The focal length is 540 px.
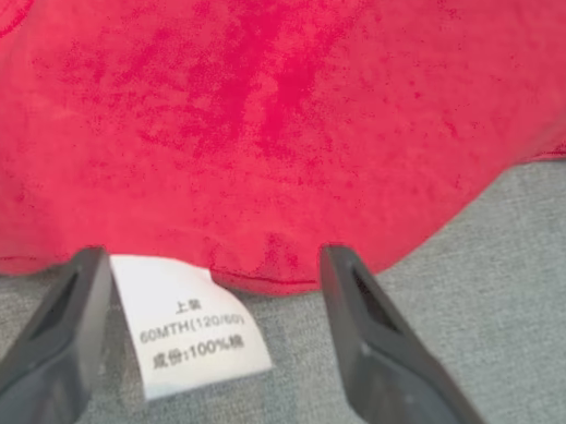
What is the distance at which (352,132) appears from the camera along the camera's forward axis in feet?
0.507

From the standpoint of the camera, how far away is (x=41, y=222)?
119 mm

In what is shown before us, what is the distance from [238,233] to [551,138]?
4.29 inches

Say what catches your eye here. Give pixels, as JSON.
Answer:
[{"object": "white care label", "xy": [191, 325]}]

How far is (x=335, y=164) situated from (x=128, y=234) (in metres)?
0.061

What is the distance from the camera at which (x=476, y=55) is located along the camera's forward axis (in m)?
0.156

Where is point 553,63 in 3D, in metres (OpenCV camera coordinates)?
(0.076, -0.042, 0.158)

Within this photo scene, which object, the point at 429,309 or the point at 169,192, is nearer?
the point at 169,192

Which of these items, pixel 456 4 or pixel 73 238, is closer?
pixel 73 238

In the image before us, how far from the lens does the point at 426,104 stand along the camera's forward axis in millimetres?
157

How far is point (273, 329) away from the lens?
154 mm

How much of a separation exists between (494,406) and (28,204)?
0.145m

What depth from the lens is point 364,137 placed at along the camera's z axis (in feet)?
0.510

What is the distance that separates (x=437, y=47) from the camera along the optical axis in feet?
0.506

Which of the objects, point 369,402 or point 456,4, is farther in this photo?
point 456,4

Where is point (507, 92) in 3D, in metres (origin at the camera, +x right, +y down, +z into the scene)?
(0.064, -0.034, 0.159)

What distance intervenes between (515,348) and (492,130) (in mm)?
69

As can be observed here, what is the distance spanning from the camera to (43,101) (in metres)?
0.119
